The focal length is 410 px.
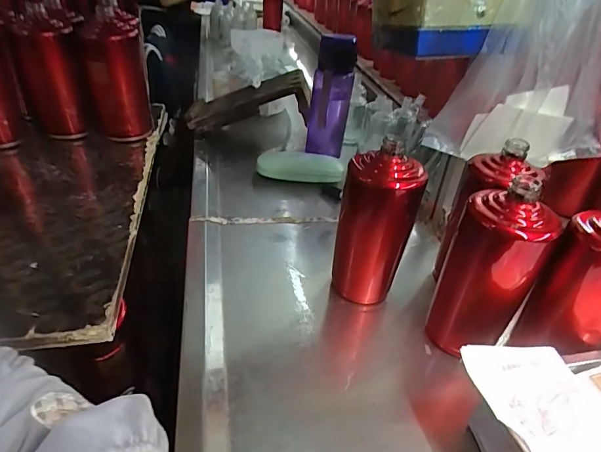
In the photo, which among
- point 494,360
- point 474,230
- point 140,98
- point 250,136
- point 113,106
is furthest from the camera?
point 250,136

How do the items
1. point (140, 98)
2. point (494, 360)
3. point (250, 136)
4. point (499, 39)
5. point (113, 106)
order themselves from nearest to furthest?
point (494, 360), point (499, 39), point (113, 106), point (140, 98), point (250, 136)

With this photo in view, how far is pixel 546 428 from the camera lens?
1.030 feet

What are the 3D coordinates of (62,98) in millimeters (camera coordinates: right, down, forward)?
(-385, -205, 663)

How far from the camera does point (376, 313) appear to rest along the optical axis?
520 mm

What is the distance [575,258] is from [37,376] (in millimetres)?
452

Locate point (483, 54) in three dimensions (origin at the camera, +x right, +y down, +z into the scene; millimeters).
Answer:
(207, -193, 463)

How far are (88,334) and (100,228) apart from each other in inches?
6.64

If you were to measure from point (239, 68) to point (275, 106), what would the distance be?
0.120 meters

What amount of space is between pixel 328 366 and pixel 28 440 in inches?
16.09

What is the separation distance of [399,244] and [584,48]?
299 mm

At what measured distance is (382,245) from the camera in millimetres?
473

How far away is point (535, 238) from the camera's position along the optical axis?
363mm

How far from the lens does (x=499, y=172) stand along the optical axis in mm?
461

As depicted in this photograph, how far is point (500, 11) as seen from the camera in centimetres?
44.3

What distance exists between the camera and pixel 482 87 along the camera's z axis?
1.603 ft

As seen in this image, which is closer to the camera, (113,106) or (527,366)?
(527,366)

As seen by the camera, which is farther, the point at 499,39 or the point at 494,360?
the point at 499,39

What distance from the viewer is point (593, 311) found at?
38.6 centimetres

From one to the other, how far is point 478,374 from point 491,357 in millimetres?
28

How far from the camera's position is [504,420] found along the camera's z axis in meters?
0.304

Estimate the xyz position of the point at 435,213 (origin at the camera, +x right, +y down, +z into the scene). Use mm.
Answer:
(213, -19, 648)

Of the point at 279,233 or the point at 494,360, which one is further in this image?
the point at 279,233
